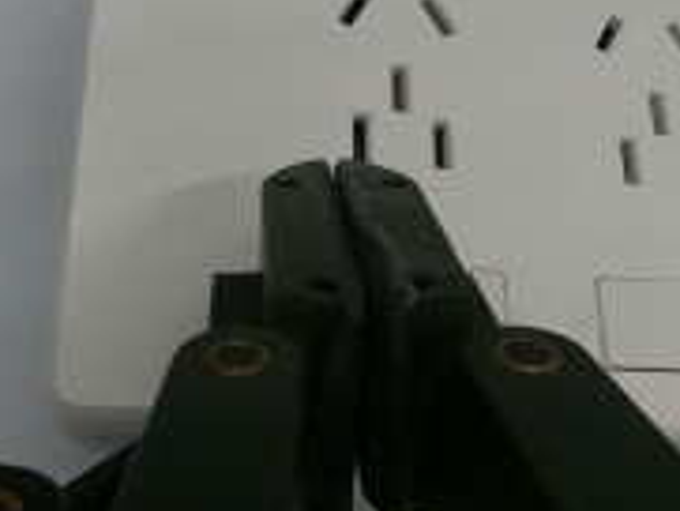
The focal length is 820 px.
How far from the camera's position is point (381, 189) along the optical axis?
0.312 ft

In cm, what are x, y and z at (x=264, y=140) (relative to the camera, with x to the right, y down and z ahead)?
(-1.1, -1.7, 12.1)

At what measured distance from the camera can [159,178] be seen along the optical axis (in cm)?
11.6

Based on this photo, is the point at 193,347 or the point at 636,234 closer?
the point at 193,347

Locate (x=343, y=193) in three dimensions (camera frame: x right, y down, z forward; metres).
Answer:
(0.000, -0.007, 0.096)

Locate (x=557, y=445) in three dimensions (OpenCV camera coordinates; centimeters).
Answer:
(1.7, 1.5, 6.5)

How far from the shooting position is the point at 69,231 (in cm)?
11.1

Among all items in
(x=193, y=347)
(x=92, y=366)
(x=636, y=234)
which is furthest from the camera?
(x=636, y=234)

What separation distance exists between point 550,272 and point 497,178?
1.6 cm

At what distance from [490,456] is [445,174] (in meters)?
0.06

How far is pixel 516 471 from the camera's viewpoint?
0.212 feet

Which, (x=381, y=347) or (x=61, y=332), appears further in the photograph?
(x=61, y=332)

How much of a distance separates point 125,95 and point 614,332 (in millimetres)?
80

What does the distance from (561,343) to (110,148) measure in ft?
0.23

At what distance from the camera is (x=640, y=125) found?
0.14 m

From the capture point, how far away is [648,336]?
12.4 centimetres

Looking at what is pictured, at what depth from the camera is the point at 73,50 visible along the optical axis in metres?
0.14

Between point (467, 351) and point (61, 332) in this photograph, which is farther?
point (61, 332)

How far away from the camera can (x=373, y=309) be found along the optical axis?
0.274 ft

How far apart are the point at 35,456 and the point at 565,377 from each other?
8.6cm

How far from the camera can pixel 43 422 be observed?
0.12 m

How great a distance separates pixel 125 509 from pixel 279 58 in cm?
8.4

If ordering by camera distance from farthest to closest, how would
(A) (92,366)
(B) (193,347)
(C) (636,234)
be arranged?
(C) (636,234) → (A) (92,366) → (B) (193,347)
